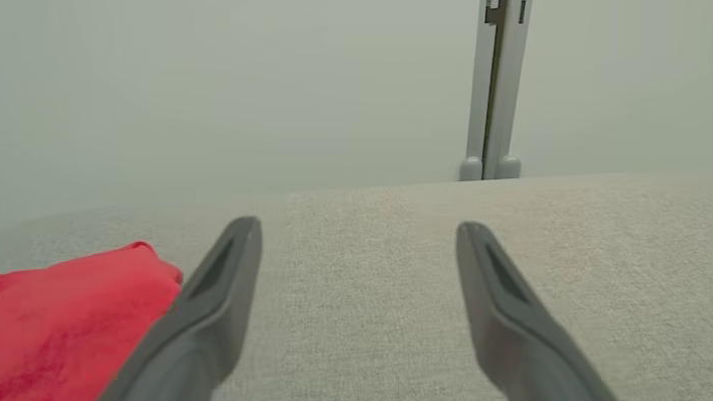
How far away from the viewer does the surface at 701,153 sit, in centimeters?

92.4 cm

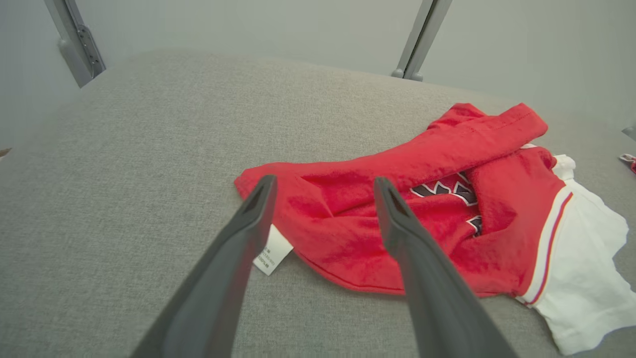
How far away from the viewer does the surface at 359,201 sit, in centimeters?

20.8 cm

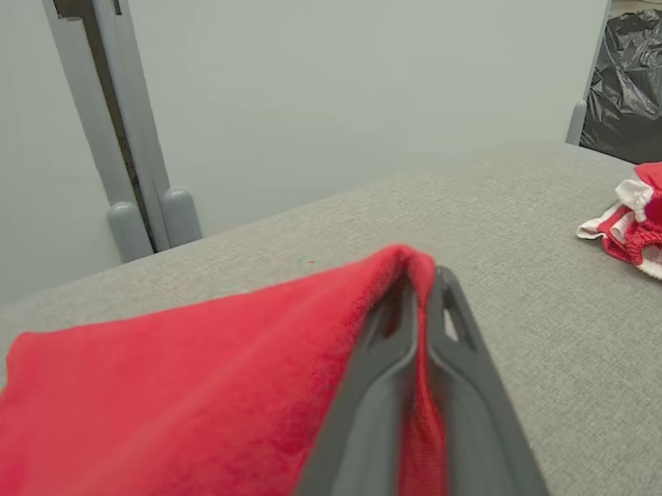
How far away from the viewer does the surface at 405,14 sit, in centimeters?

76.5 cm

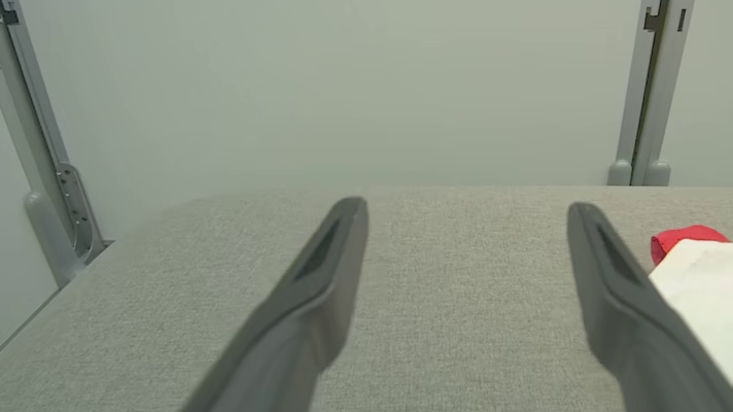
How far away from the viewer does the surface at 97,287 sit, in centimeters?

42.3 cm

